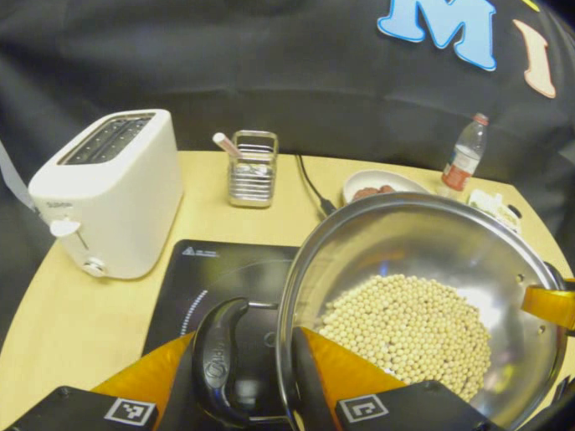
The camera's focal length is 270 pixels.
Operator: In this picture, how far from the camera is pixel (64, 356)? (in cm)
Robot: Around 18.6 cm.
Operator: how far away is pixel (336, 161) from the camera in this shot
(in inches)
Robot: 23.3 in.
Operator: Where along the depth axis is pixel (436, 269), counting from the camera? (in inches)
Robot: Close to 9.9 in.
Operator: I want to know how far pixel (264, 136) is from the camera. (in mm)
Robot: It's 440 mm away.
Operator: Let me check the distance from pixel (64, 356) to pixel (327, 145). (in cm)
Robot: It's about 63.9 cm.
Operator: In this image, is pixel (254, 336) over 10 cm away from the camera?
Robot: yep
